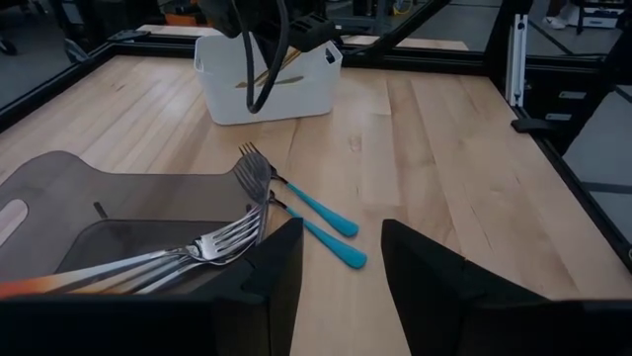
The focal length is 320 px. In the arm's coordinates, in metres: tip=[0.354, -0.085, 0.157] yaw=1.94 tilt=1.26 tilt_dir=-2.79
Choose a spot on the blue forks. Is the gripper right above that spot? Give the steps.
Blue forks: at (333, 219)
Spot straight below the gripper: below the picture
Error right in the picture ≈ 0.012 m
Error up in the picture ≈ 0.155 m
Picture right, in the arm's axes = (cos(yaw), sin(yaw)) = (cos(1.94), sin(1.94)) = (-0.361, 0.933)
Picture up, in the arm's axes = (-sin(yaw), cos(yaw)) = (-0.933, -0.361)
Move = error right × picture right + error up × picture up = 0.012 × (-0.361, 0.933) + 0.155 × (-0.933, -0.361) = (-0.149, -0.045) m
Goal = tip + move = (0.354, -0.085) + (-0.149, -0.045) = (0.205, -0.130) m
Length of the move = √((-0.149)² + (-0.045)²) = 0.156 m
Lined up (within 0.02 m)? 0.156 ≥ 0.02, so no
